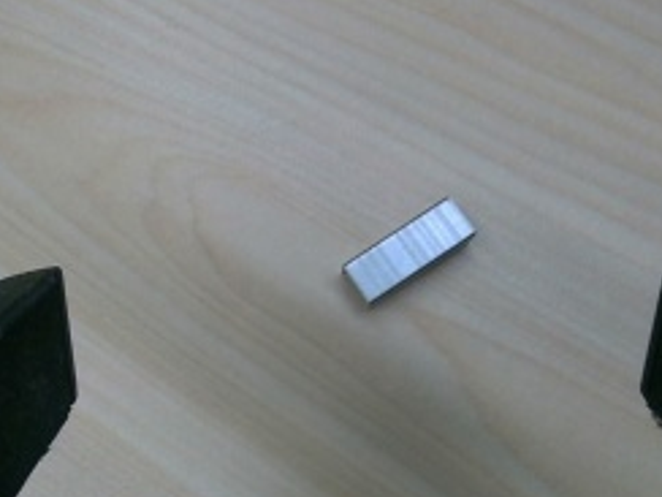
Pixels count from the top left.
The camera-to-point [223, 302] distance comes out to 16.1 cm.
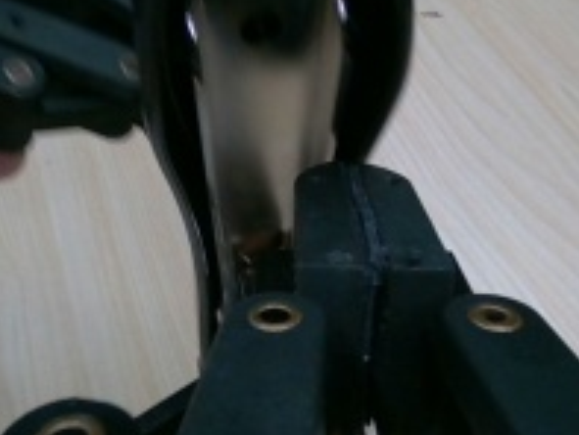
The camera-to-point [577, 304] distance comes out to 31.5 cm.
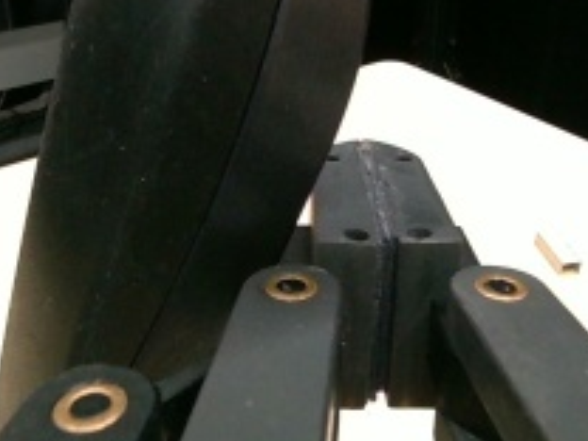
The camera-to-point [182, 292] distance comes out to 8.5 cm.
